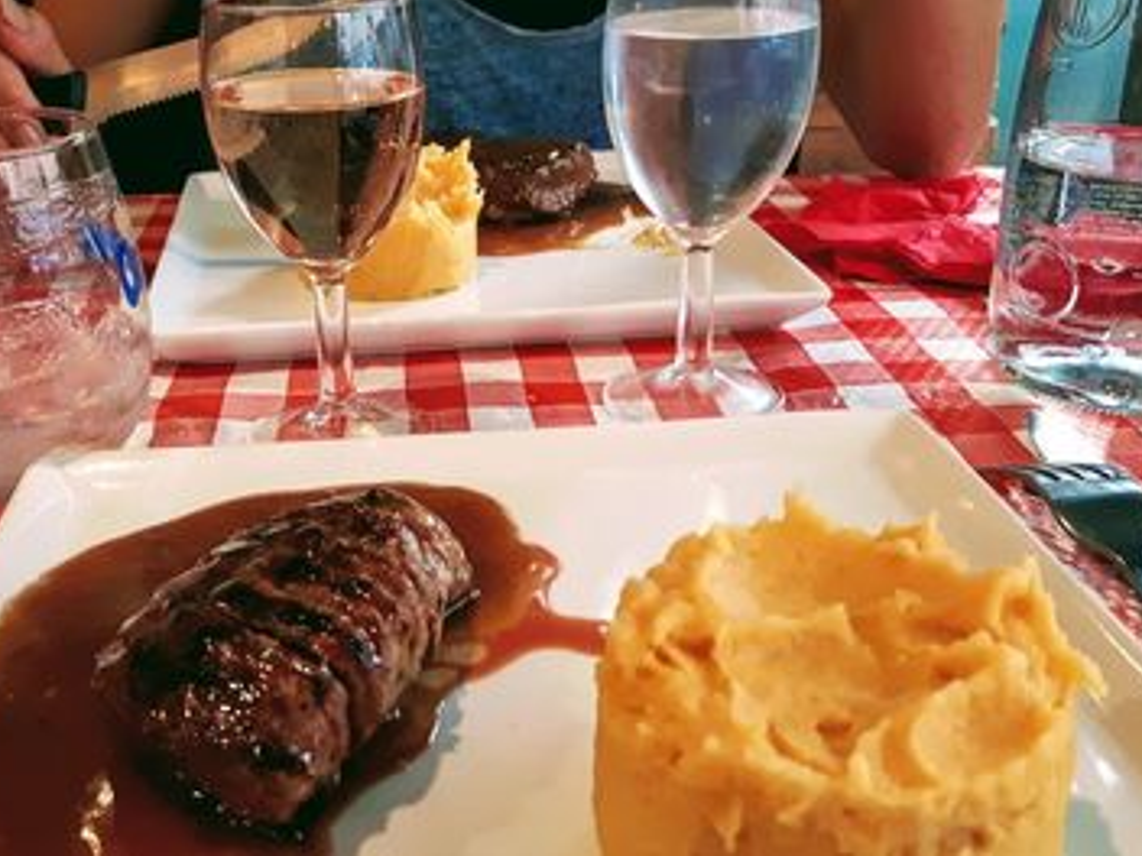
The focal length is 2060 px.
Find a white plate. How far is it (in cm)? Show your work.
Pixel: (481, 312)
Edge pixels: (157, 293), (825, 293)
Size in pixels = 825 − 157 = 668 px
True size ≈ 24.8 cm
Distance = focal length × true size / size in pixels = 2060 × 24.8 / 668 = 76.5 cm
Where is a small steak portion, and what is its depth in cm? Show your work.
Pixel: (283, 650)
Edge pixels: (147, 760), (442, 523)
Size in pixels = √((442 − 147)² + (760 − 523)²) = 378 px
True size ≈ 9.2 cm
Distance = focal length × true size / size in pixels = 2060 × 9.2 / 378 = 50.1 cm
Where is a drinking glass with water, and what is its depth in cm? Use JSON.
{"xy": [705, 134], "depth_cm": 66.7}
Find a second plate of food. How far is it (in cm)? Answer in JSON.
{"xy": [523, 714], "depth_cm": 51.6}
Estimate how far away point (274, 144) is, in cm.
65.1
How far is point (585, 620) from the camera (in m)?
0.55
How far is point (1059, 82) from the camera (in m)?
0.69
